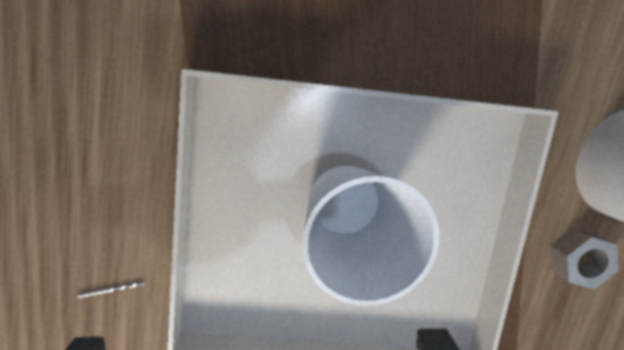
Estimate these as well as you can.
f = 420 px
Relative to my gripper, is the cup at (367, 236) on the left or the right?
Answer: right
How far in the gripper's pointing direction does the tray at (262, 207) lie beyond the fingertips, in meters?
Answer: 0.188 meters
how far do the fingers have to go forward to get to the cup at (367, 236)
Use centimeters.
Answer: 17.4 centimeters
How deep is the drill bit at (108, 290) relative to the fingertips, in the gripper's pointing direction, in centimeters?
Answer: 18.3 centimeters
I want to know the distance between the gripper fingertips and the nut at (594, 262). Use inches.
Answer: 12.8 inches
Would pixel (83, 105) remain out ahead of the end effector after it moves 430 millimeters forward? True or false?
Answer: false
